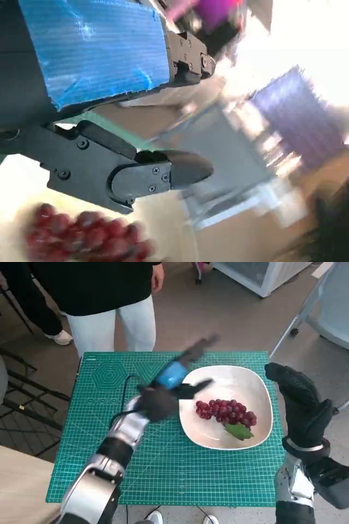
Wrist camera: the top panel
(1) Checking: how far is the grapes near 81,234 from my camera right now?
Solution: Roughly 20.1 centimetres.
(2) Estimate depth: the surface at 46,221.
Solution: Roughly 19.3 centimetres.
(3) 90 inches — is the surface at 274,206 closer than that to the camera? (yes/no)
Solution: Yes.
